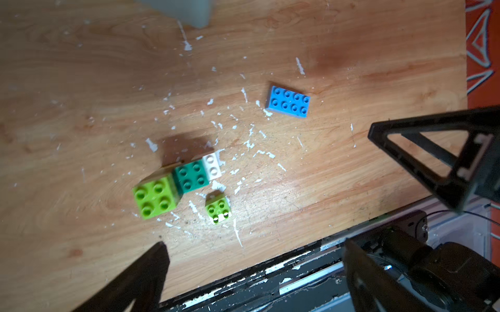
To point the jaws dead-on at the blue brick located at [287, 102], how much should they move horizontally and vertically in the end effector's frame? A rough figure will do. Right by 0.05 meters, up by 0.03 meters.
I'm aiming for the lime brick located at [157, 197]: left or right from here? Left.
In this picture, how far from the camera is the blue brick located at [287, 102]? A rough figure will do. 0.27 meters.
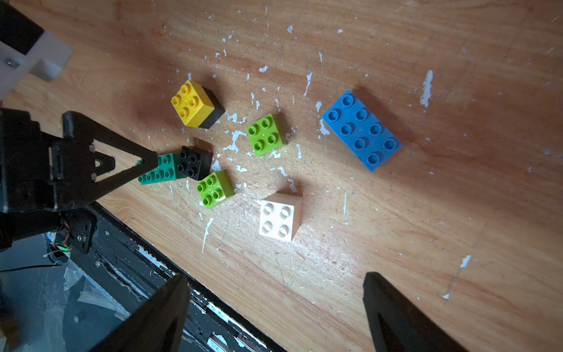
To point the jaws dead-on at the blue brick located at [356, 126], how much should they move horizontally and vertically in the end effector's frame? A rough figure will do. Right by 0.07 meters, up by 0.04 meters.
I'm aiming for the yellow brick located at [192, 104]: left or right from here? Left.
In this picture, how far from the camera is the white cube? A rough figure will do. 0.18 meters.
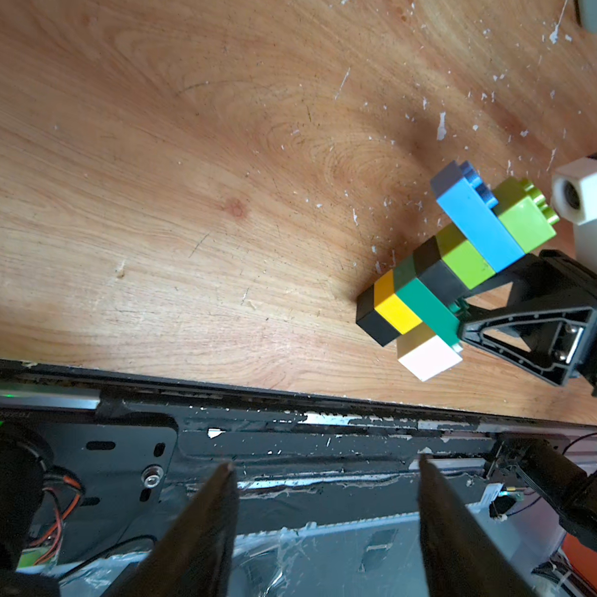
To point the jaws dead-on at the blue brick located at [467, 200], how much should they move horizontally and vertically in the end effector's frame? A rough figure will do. Right by 0.08 meters, up by 0.04 meters.
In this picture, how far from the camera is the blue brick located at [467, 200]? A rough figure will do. 0.19 meters.
